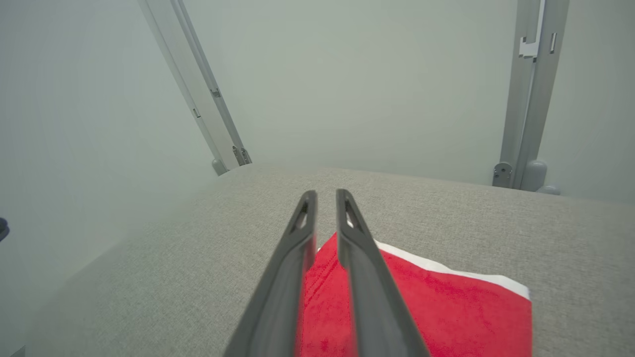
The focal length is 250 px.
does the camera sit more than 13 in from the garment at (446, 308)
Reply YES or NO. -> NO.
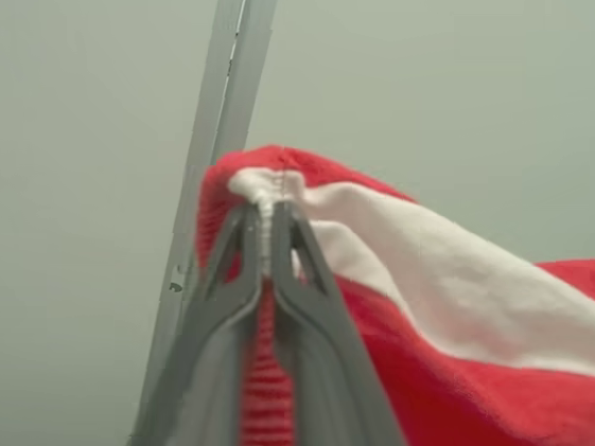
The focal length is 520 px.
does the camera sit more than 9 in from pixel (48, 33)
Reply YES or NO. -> YES.
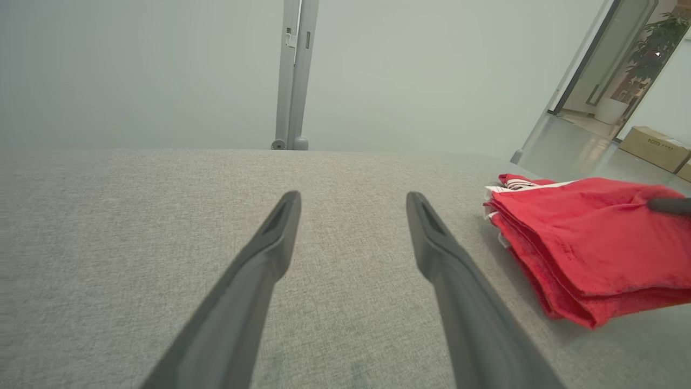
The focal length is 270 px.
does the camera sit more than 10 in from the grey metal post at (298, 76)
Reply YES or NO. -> YES.
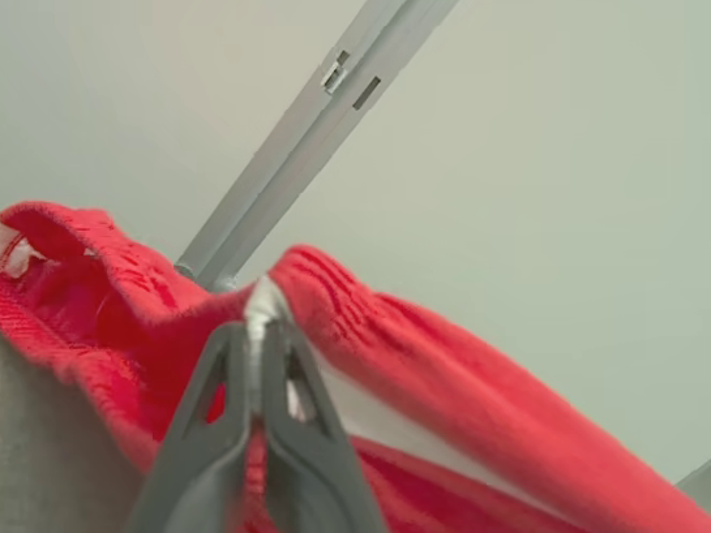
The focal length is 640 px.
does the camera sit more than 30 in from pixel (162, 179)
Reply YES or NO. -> NO.
